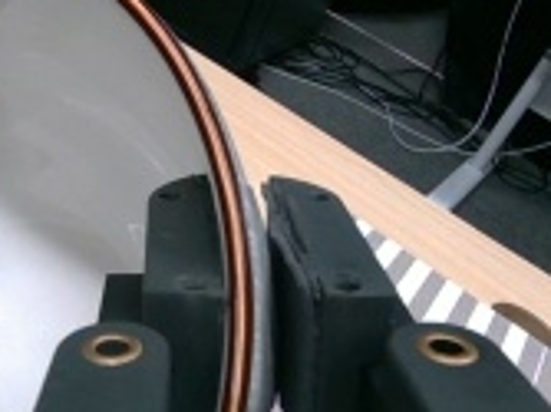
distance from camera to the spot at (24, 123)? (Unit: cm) ~11.4 centimetres
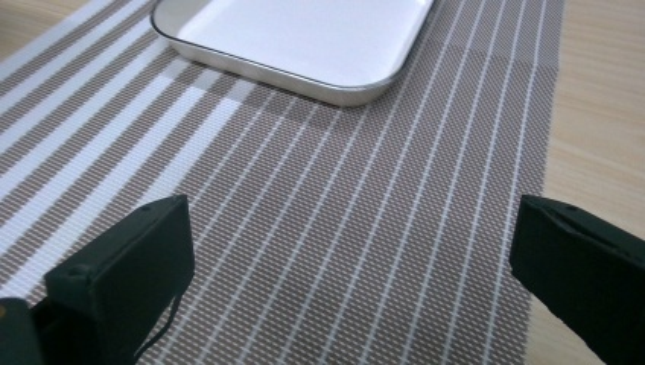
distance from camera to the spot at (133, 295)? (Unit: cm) ~6.2 centimetres
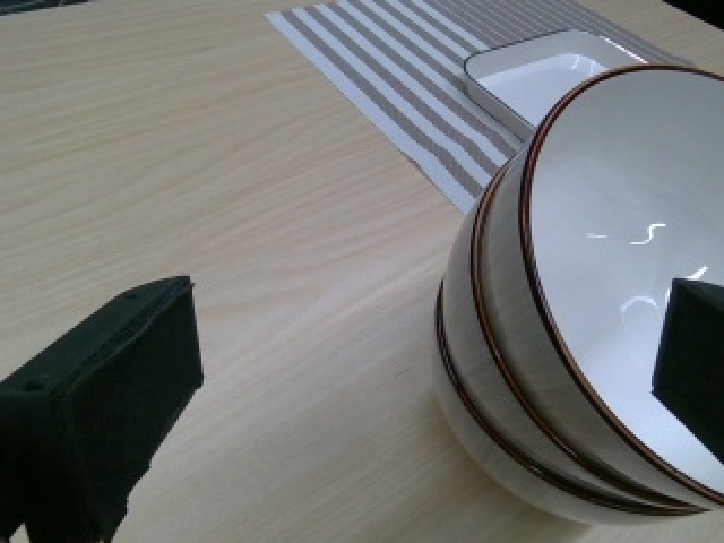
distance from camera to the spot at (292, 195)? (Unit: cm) ~29.1 centimetres
